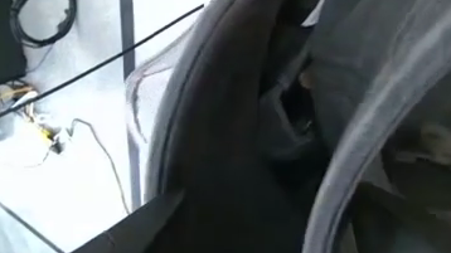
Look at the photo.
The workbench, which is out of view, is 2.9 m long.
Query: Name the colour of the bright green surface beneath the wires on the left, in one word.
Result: White
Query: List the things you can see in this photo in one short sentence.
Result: There are dark grey and black curved items, a black cable, some thin wires with yellow and white parts, and a pale surface.
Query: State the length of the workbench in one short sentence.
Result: The workbench is 2.9 m long.
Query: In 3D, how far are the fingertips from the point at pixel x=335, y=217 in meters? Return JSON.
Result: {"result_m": 0.029}
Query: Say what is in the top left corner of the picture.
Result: It is a loop of black cable next to a dark object.
